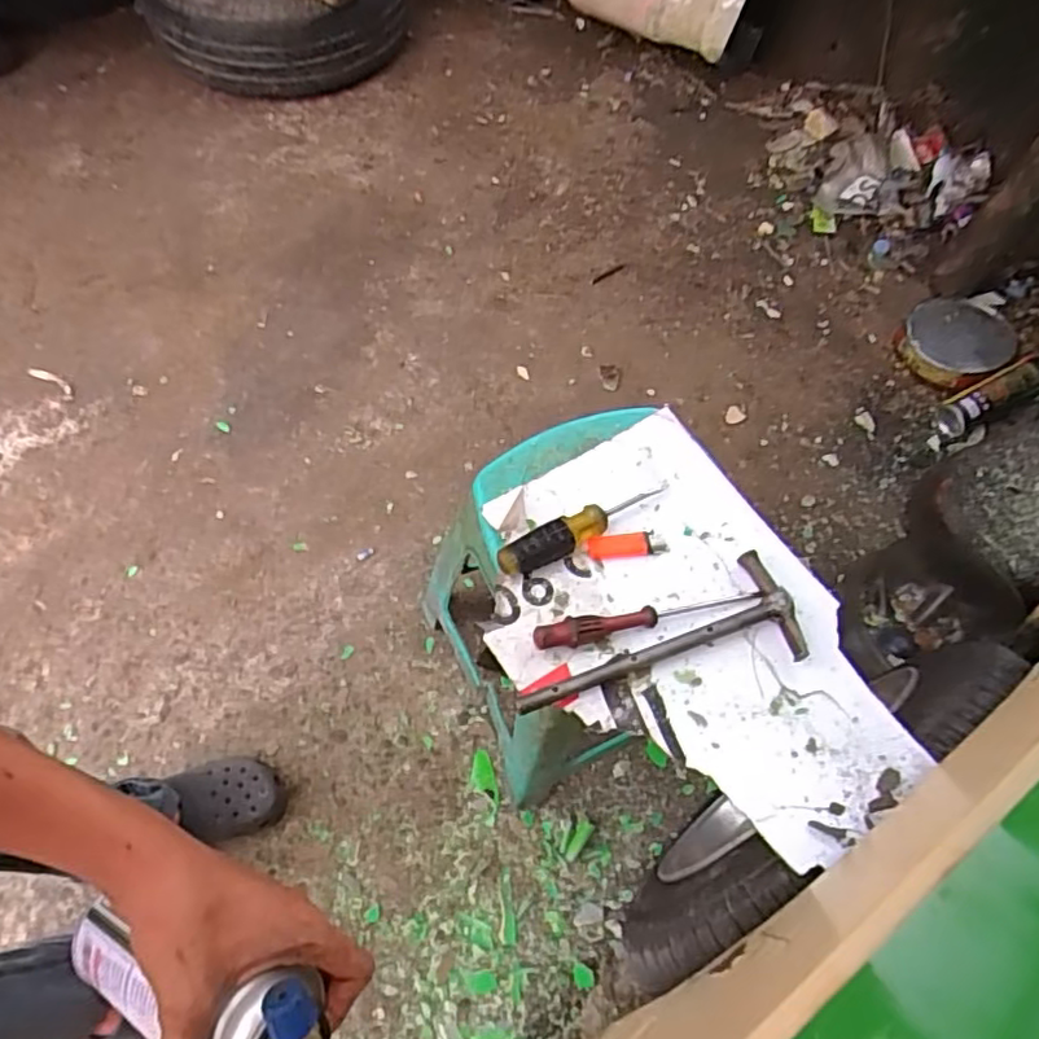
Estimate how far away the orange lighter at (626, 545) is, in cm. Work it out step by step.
Opposite edges: (584, 550), (665, 541)
Actual size across the view ≈ 7.6 cm
Size in pixels = √((665 − 584)² + (550 − 541)²) = 81 px
Focal length ≈ 760 px
Distance from the camera = focal length × actual size ÷ size in pixels = 760 × 7.6 ÷ 81 = 71.3 cm
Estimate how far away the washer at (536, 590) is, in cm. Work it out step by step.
Opposite edges: (521, 592), (554, 592)
Actual size across the view ≈ 2.9 cm
Size in pixels = 554 − 521 = 33 px
Distance from the camera = focal length × actual size ÷ size in pixels = 760 × 2.9 ÷ 33 = 66.8 cm
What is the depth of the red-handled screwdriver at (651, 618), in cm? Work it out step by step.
Opposite edges: (535, 628), (757, 598)
Actual size across the view ≈ 19.6 cm
Size in pixels = √((757 − 535)² + (628 − 598)²) = 224 px
Distance from the camera = focal length × actual size ÷ size in pixels = 760 × 19.6 ÷ 224 = 66.5 cm
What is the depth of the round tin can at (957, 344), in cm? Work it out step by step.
Opposite edges: (895, 344), (1019, 344)
Actual size across the view ≈ 22.6 cm
Size in pixels = 1019 − 895 = 124 px
Distance from the camera = focal length × actual size ÷ size in pixels = 760 × 22.6 ÷ 124 = 138.5 cm
